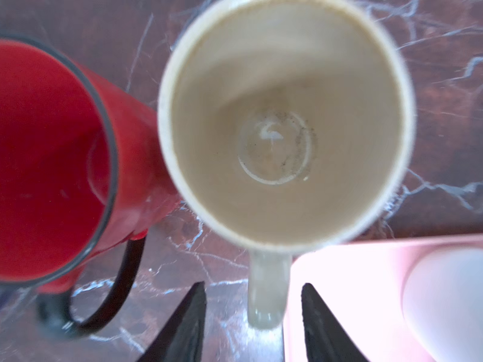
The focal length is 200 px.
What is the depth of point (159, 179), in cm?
10.4
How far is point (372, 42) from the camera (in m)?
0.067
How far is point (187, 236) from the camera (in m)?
0.162
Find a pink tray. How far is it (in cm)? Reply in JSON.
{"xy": [356, 274], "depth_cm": 15.5}
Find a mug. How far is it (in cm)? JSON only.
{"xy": [71, 187], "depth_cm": 13.8}
